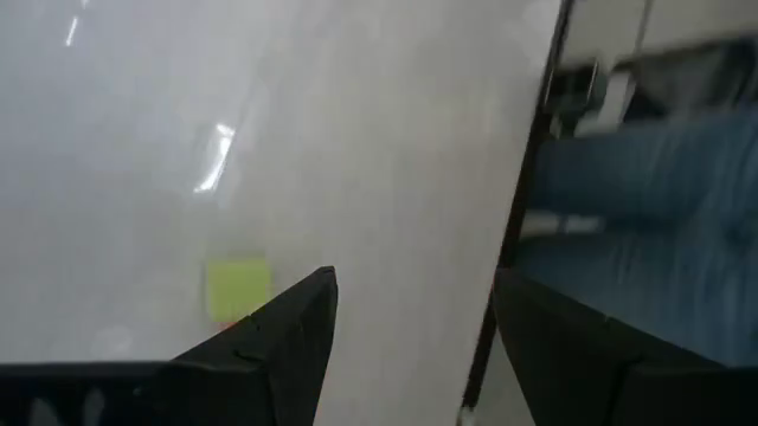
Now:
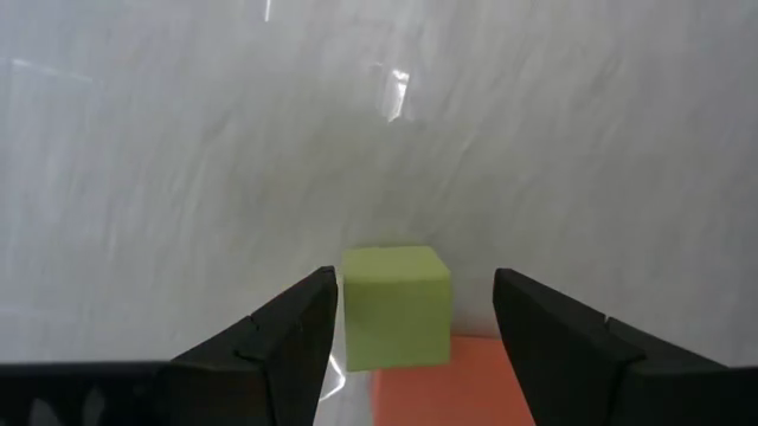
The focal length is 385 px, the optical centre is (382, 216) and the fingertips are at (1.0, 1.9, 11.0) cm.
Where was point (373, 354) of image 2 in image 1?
[226, 309]
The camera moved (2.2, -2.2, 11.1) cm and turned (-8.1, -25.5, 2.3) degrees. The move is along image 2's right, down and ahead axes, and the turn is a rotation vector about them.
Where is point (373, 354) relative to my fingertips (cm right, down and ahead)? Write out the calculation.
Match in image 1: (226, 309)
Lens distortion: small
With the camera's turn undone = (226, 309) rotated by (8.1, 25.5, -2.3) degrees = (409, 250)
Parallax in y = 250 - 354 = -104 px
Pixels from centre = 250 - 216 = 34 px
Depth = (focal length · move down - pixels from centre · move ahead) / parallax = (385 · (-2.2) - 34 · 11.1) / (-104) = (-847 - 377.4) / (-104) = -1224.4 / (-104) = 11.8 cm
Right of the camera = (x - centre x) · depth / focal length = (373 - 382) · 11.8 / 385 = -0.3 cm
Down from the camera = (y - centre y) · depth / focal length = (354 - 216) · 11.8 / 385 = 4.2 cm
From the fingertips = (right, down, depth) - fingertips = (-0.3, 4.2, 11.8) - (1.0, 1.9, 11.0) = (-1.3, 2.3, 0.8) cm
Would closing now pinch that exact spot? no
